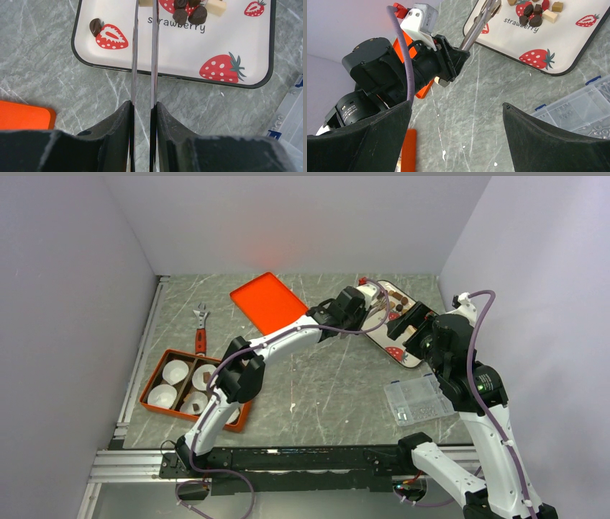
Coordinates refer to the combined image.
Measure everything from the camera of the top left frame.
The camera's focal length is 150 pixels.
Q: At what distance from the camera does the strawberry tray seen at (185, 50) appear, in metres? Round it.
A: 0.28 m
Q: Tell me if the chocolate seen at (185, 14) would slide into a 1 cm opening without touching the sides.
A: nope
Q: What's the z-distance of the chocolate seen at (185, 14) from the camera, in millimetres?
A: 275 mm
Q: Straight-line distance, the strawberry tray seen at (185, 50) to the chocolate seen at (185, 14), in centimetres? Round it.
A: 6 cm
